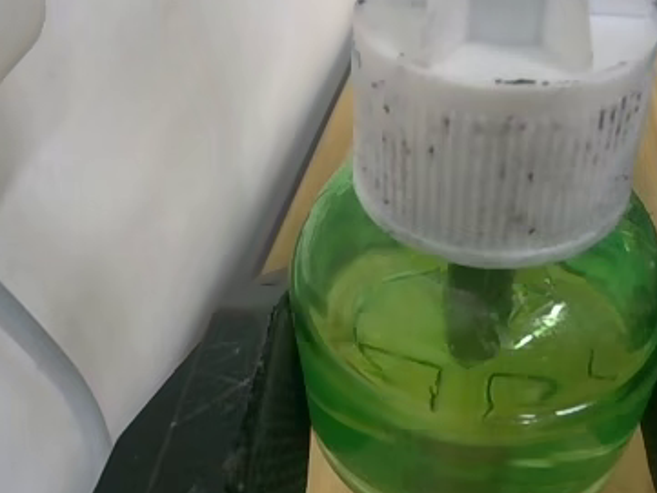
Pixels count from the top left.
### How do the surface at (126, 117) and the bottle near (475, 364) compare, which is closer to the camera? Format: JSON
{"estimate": "bottle near (475, 364)"}

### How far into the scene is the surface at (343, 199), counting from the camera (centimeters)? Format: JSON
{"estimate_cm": 7.5}

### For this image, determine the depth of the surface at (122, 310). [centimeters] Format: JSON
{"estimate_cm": 27.3}

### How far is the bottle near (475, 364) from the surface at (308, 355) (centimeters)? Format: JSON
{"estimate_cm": 1.9}

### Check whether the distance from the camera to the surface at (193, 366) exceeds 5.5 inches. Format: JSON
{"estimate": false}

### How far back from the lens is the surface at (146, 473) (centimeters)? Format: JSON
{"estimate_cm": 6.2}

